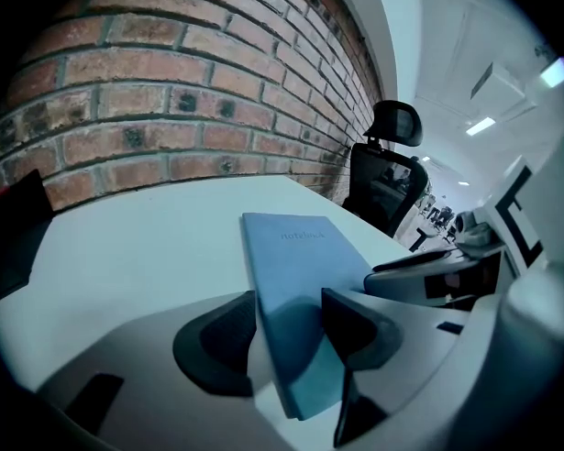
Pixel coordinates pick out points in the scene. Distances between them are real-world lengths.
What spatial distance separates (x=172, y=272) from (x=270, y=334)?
0.098m

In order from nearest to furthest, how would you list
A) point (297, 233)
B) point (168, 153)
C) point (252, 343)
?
point (252, 343)
point (297, 233)
point (168, 153)

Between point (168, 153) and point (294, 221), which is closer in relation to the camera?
point (294, 221)

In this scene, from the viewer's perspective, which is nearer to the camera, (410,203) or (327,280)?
(327,280)

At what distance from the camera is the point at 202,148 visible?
23.0 centimetres

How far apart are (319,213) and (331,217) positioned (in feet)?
0.086

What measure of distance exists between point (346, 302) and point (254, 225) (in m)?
0.120

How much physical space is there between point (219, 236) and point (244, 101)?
279mm

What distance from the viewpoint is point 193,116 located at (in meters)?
0.182

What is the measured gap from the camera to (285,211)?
0.244m

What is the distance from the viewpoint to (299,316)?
0.321ft

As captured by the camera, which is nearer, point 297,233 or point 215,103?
point 297,233

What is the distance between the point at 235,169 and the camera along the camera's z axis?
31.2 cm

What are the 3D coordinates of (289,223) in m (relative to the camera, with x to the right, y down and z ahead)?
(0.008, -0.003, 0.155)

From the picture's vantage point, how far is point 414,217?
1055 millimetres

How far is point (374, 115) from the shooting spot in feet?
1.682

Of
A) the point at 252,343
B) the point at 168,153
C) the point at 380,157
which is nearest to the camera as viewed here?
the point at 252,343

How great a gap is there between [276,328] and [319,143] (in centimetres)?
59.2

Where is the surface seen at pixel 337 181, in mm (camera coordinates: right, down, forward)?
(368, -293, 868)

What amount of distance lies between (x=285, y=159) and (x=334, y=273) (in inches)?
15.38

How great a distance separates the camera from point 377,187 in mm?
598

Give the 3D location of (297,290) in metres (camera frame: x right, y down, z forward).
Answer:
(0.013, 0.054, 0.109)

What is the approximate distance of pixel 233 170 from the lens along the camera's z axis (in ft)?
1.021
